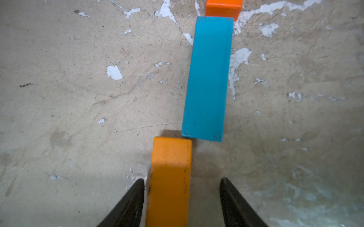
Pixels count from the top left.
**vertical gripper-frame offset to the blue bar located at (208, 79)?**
up by 67 mm

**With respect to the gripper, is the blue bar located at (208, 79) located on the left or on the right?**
right

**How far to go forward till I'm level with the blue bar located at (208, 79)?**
about 33 mm

